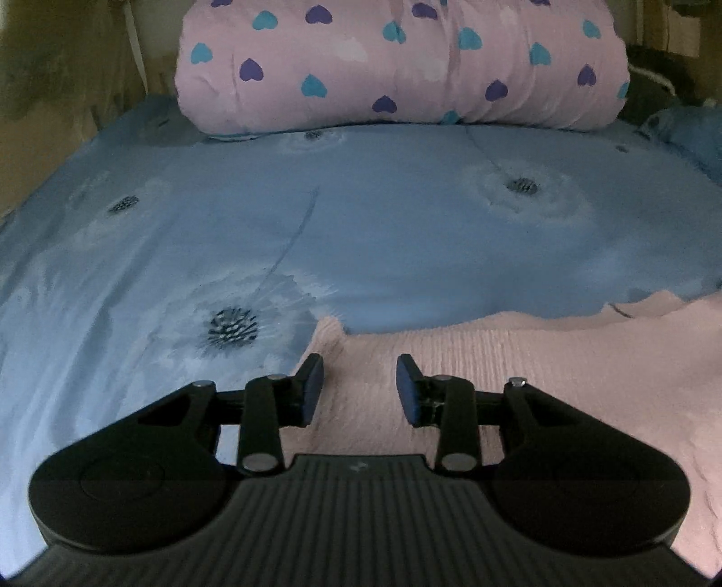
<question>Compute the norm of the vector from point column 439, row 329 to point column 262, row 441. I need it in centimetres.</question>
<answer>15.9 centimetres</answer>
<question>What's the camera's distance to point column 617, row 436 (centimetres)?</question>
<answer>5.6 centimetres</answer>
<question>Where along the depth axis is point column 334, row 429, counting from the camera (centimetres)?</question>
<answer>16.0 centimetres</answer>
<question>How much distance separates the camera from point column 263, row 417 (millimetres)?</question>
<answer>80 millimetres</answer>
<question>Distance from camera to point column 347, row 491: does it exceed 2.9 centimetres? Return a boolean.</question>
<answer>true</answer>
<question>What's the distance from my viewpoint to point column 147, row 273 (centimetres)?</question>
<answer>29.9 centimetres</answer>
